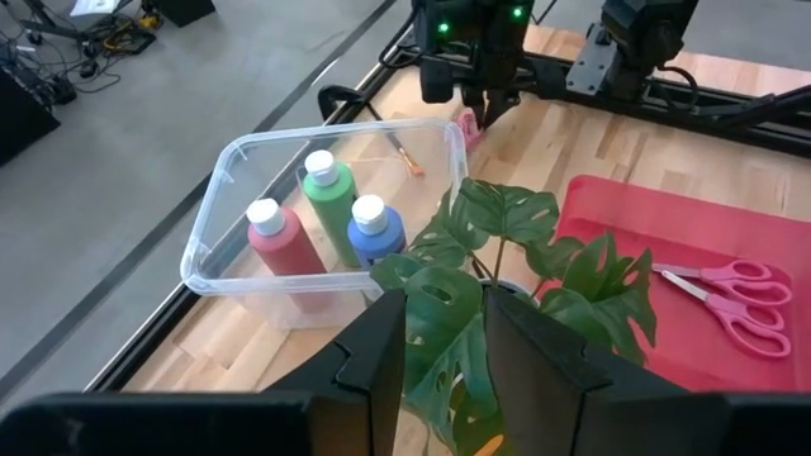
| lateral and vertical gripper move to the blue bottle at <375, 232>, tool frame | left 1.6 in, then down 2.6 in |
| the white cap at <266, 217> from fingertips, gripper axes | left 5.3 in, then down 2.1 in, then forward 9.4 in |
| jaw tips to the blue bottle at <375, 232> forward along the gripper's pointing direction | 9.2 in |
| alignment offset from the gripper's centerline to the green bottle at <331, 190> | left 3.4 in, then down 1.7 in |
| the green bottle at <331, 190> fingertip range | 12.0 in |
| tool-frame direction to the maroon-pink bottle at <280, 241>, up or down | down |
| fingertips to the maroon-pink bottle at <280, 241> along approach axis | 9.7 in |
